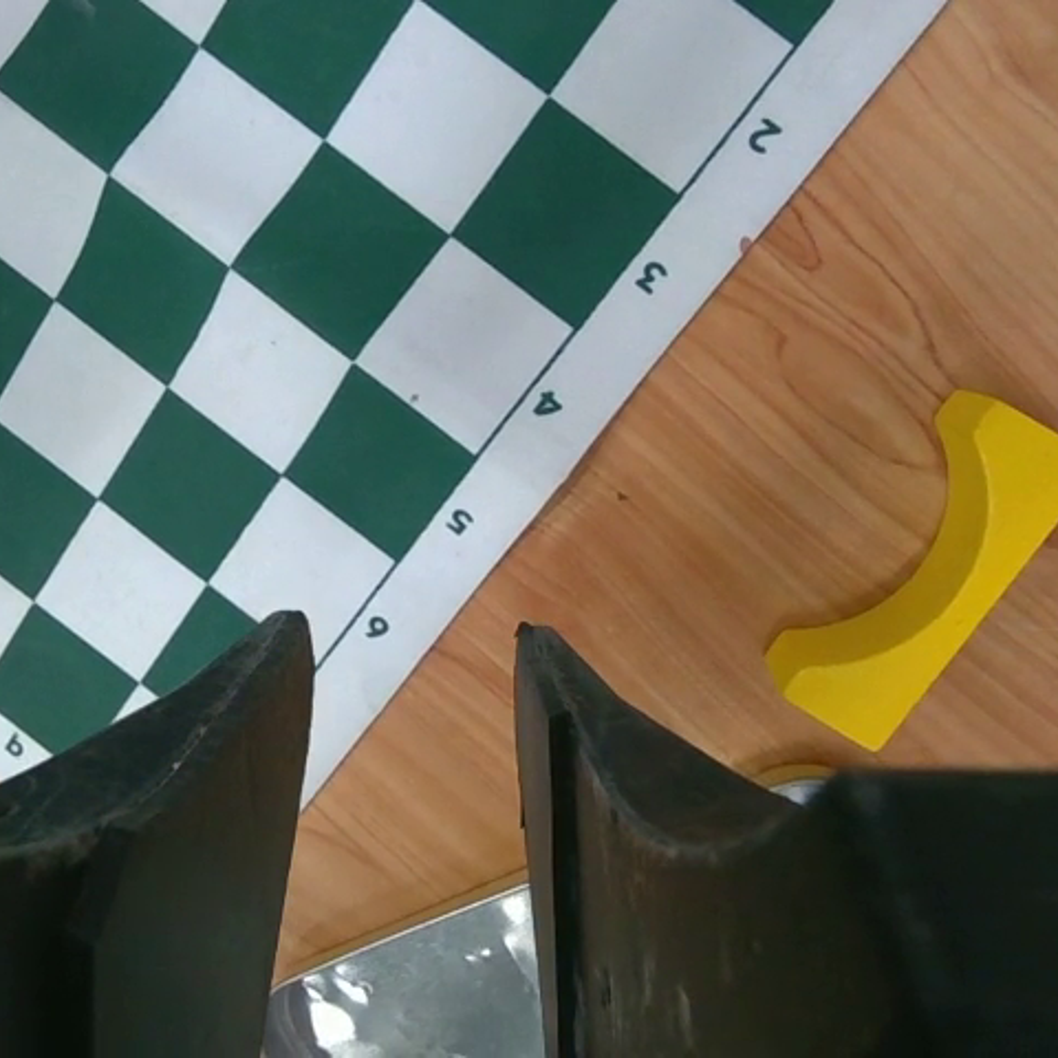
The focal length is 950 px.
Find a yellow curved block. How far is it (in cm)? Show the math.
Pixel: (856, 671)
Endpoints: (820, 716), (1033, 419)
Span in pixels = √((1033 - 820)² + (716 - 419)²) = 365 px
Real span ≈ 7.4 cm
Distance from the camera = focal length · real span / span in pixels = 950 · 7.4 / 365 = 19.3 cm
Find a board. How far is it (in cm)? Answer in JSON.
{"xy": [102, 325], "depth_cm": 24.0}
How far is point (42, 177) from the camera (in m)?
0.234
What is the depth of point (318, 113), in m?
0.219
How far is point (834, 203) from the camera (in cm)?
20.4
